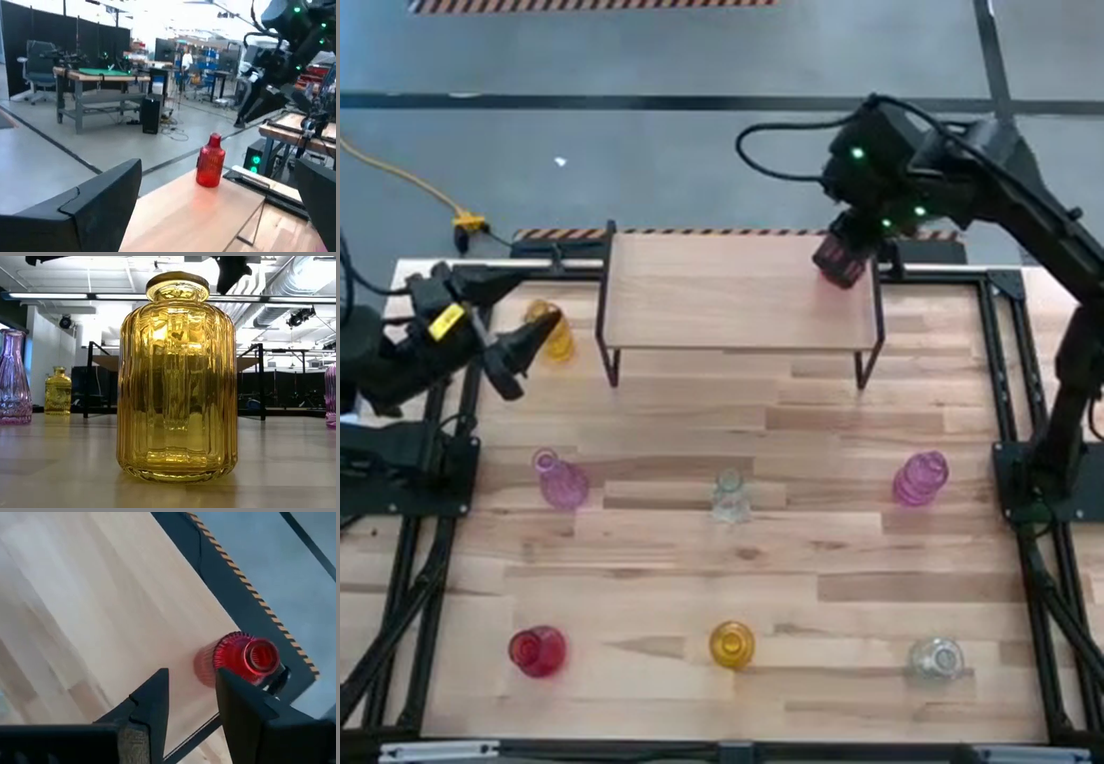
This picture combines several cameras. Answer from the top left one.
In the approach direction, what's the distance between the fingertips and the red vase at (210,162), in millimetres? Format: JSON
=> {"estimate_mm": 374}
